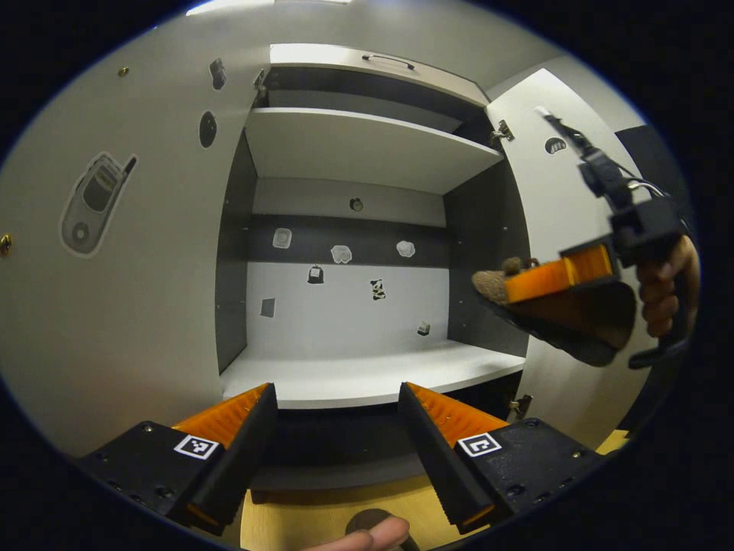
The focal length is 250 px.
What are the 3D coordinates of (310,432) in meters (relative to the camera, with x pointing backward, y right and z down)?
(-0.371, -0.098, 0.346)

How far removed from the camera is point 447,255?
600 millimetres

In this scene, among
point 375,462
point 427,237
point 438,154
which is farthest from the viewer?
point 427,237

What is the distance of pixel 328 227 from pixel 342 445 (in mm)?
504

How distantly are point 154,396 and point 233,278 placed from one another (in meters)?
0.30

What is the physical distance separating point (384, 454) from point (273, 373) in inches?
10.04

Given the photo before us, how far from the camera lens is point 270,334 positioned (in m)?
0.48

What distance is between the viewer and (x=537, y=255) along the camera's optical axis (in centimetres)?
33.3

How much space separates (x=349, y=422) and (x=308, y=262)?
1.314 ft

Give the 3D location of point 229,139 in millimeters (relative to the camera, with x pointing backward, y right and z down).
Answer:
(-199, -145, -174)

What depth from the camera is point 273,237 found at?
485 mm

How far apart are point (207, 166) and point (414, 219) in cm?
49.5

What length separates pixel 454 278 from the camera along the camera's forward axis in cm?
58.0

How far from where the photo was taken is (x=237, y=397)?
109 millimetres

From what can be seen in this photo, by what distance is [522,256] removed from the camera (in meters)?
0.37

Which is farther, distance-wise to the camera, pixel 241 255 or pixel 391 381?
pixel 241 255

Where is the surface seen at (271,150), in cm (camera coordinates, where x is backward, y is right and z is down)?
(-38.4, -17.2, -27.4)

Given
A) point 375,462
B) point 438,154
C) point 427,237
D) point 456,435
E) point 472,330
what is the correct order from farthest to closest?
point 427,237 > point 472,330 > point 438,154 > point 375,462 > point 456,435

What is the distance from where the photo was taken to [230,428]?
8.0cm

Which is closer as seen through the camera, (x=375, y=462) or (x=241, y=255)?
(x=375, y=462)

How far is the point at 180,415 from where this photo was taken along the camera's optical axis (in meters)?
0.11

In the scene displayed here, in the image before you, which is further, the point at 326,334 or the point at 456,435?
the point at 326,334

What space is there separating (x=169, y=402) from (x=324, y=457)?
1.070 ft
